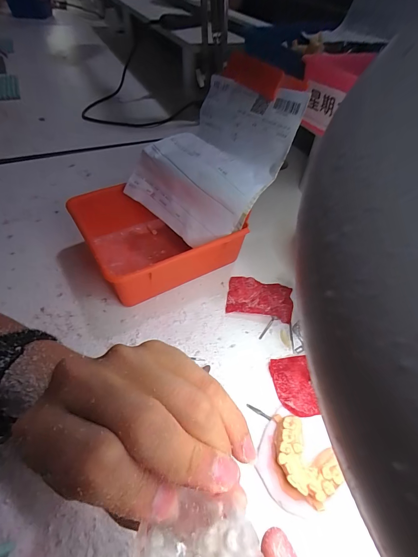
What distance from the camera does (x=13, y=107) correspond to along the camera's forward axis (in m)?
0.678

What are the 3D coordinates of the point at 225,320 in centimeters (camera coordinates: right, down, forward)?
(1.8, 4.7, 33.8)

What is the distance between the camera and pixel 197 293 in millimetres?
364

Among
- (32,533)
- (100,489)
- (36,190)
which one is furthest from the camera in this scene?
(36,190)

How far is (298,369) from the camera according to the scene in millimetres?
300

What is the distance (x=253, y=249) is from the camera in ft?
1.390

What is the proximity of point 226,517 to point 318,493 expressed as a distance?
141 millimetres

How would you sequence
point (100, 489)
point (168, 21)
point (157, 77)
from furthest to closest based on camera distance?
point (157, 77) → point (168, 21) → point (100, 489)

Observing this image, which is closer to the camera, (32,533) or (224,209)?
(32,533)

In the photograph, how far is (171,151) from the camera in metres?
0.356

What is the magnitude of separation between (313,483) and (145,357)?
17.1 centimetres

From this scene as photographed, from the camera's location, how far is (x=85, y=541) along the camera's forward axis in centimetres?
20.8

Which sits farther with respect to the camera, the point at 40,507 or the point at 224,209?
the point at 224,209

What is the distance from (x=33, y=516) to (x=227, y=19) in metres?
0.840

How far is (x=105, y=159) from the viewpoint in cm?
55.8

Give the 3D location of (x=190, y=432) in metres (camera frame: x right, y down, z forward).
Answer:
(-0.007, 0.061, 0.118)

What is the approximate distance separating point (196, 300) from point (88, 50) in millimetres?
1196

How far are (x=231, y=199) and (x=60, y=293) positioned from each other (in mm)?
226

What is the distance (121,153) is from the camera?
1.911ft

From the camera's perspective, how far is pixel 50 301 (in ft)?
1.125

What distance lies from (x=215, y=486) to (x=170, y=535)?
1.00 inches

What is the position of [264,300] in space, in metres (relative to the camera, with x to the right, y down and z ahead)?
(0.066, 0.026, 0.356)
